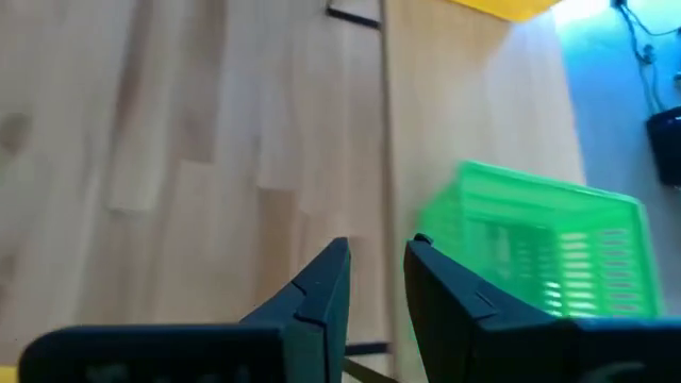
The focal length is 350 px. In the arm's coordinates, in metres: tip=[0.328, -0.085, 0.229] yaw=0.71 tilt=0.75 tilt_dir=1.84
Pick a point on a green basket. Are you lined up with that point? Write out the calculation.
Green basket: pixel (547, 234)
Spot straight below the gripper: (262, 284)
Gap right in the picture ~ 0.188 m
Gap up in the picture ~ 0.035 m
Picture right, in the arm's axes = (cos(yaw), sin(yaw)) = (cos(0.71), sin(0.71)) = (0.758, 0.652)
Picture up, in the arm's axes = (-sin(yaw), cos(yaw)) = (-0.652, 0.758)
Move = gap right * picture right + gap up * picture up = 0.188 * (0.758, 0.652) + 0.035 * (-0.652, 0.758) = (0.120, 0.149) m
Goal = tip + move = (0.328, -0.085) + (0.120, 0.149) = (0.448, 0.064) m
Length of the move = sqrt(0.120**2 + 0.149**2) = 0.191 m
Lined up (within 0.02 m)? 0.191 >= 0.02, so no
